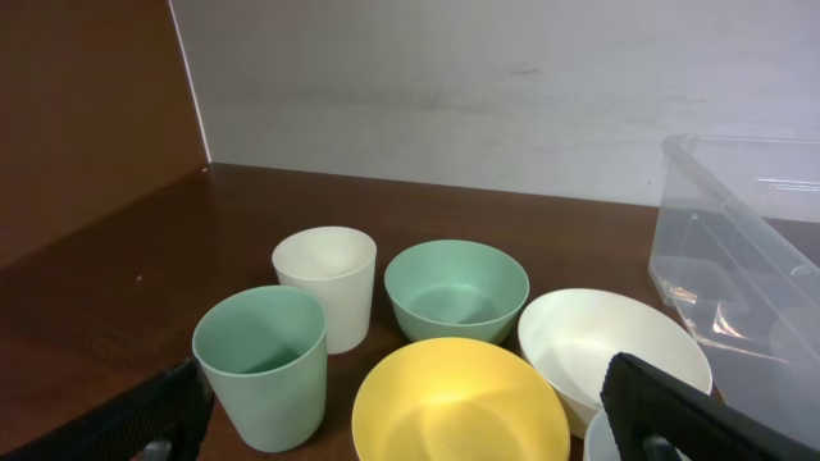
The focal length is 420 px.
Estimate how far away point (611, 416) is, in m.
0.094
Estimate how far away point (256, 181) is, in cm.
66.4
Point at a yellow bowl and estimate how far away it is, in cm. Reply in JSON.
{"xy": [456, 404], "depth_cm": 28.7}
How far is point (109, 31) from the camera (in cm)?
54.4
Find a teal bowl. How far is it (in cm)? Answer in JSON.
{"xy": [456, 282], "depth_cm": 40.9}
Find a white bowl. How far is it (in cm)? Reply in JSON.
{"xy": [582, 325], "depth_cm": 34.1}
